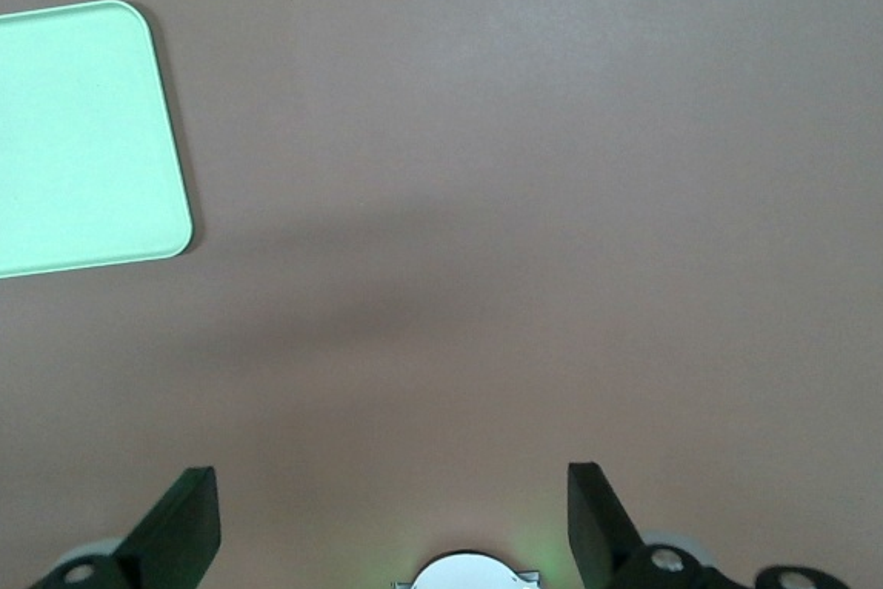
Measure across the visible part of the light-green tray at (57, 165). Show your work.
Real size ≈ 26.9 cm
Opposite edges: (34, 11), (66, 268)
Apparent size = √((66 - 34)² + (268 - 11)²) = 259 px
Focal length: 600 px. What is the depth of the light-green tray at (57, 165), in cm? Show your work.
Distance from the camera = focal length × real size / apparent size = 600 × 26.9 / 259 = 62.3 cm
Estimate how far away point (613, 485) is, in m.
0.702
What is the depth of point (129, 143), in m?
0.624
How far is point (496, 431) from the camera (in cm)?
69.1
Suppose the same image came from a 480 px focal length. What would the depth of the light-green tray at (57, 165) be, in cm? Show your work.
Distance from the camera = focal length × real size / apparent size = 480 × 26.9 / 259 = 49.9 cm
